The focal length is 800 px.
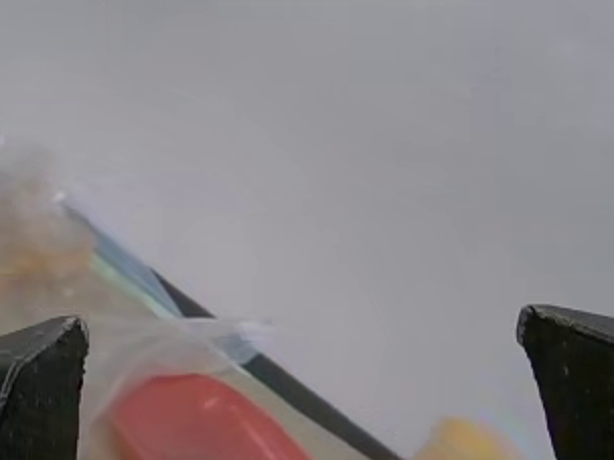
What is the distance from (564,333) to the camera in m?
0.10

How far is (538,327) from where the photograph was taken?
0.337ft

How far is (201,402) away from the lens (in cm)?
55.8

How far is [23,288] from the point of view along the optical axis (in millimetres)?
532

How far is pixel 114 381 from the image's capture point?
489mm

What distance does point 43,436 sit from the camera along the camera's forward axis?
7.7 cm

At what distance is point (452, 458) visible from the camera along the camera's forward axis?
52.0 cm

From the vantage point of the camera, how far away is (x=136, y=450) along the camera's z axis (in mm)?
484
